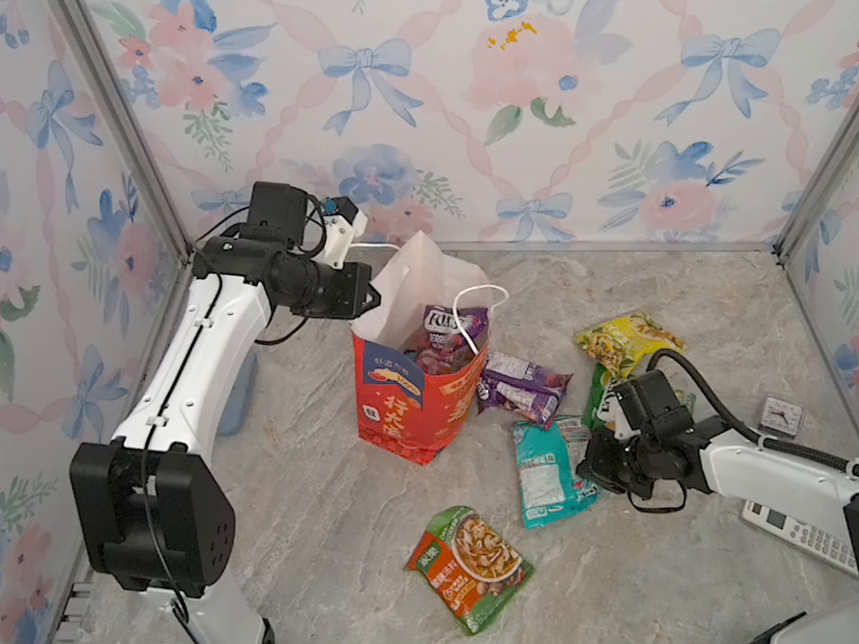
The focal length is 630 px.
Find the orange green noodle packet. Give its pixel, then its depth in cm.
(477, 573), 83.9 cm
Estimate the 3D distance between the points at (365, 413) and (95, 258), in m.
0.50
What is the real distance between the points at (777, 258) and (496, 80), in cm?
67.6
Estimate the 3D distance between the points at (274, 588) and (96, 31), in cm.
83.3
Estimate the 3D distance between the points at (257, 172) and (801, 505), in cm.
97.0
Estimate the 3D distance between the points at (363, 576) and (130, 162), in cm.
77.6
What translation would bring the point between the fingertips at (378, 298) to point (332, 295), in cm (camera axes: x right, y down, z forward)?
-4.1, -0.2, -10.8
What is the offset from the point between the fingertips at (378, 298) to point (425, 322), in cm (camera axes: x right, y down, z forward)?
5.9, 3.3, 10.5
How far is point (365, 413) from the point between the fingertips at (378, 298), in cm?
16.9
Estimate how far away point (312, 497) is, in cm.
91.5
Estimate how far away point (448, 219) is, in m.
1.23
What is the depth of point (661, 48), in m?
0.97
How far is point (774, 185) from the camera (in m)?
1.16
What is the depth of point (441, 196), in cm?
118.5
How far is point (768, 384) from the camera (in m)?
1.04
